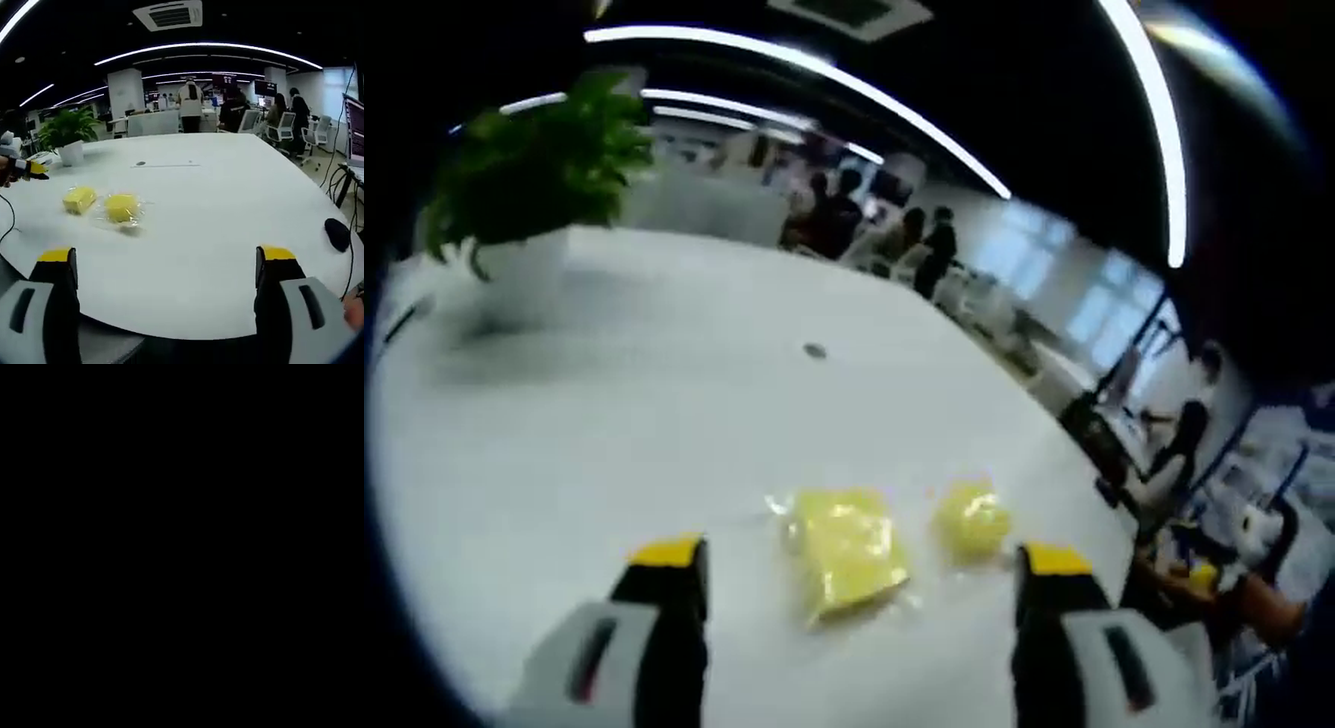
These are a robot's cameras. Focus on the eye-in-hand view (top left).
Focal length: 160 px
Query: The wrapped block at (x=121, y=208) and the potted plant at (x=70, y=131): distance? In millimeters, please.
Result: I get 609 mm.
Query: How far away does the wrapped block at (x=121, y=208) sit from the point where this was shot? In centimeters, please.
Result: Close to 34.4 cm.
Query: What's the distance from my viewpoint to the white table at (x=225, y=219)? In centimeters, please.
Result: Maybe 34.1 cm.
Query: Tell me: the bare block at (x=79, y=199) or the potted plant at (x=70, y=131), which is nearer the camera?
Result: The bare block.
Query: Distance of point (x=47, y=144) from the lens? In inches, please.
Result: The depth is 24.4 in.
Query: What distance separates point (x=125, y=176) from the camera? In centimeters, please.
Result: That's 56.0 cm.
